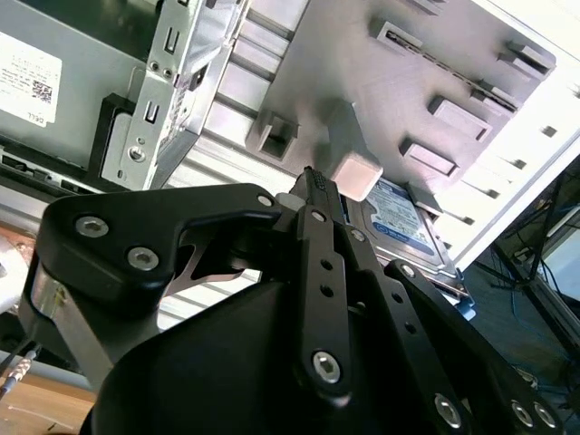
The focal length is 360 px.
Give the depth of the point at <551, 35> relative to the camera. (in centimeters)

Looks like 30.5 centimeters.

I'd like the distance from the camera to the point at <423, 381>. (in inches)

Close to 2.8 inches.

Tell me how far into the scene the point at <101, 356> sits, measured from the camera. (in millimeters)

68 millimeters or so.

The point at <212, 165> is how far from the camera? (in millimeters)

It's about 386 millimeters away.

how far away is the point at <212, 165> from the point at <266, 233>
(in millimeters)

About 289 millimeters apart.

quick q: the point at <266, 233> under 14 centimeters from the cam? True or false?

true

